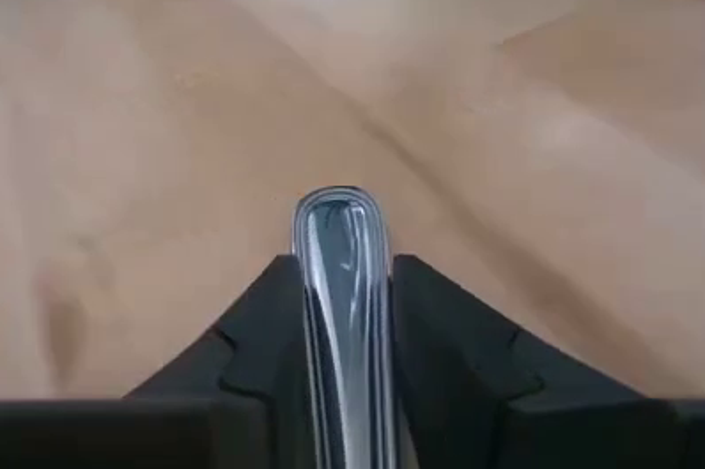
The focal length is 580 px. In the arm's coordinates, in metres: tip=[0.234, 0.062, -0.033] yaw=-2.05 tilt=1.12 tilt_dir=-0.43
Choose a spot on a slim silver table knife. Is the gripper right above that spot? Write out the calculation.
Slim silver table knife: at (342, 285)
Going straight down, the gripper lands at: (355, 279)
Offset right in the image ≈ -0.002 m
Offset up in the image ≈ -0.009 m
Image right, in the arm's axes = (cos(yaw), sin(yaw)) = (cos(-2.05), sin(-2.05)) = (-0.461, -0.887)
Image up, in the arm's axes = (-sin(yaw), cos(yaw)) = (0.887, -0.461)
Move = offset right × image right + offset up × image up = -0.002 × (-0.461, -0.887) + (-0.009) × (0.887, -0.461) = (-0.007, 0.006) m
Target = tip + move = (0.234, 0.062) + (-0.007, 0.006) = (0.227, 0.068) m
Length of the move = √((-0.007)² + 0.006²) = 0.009 m
Lined up (within 0.02 m)? 0.009 < 0.02, so yes
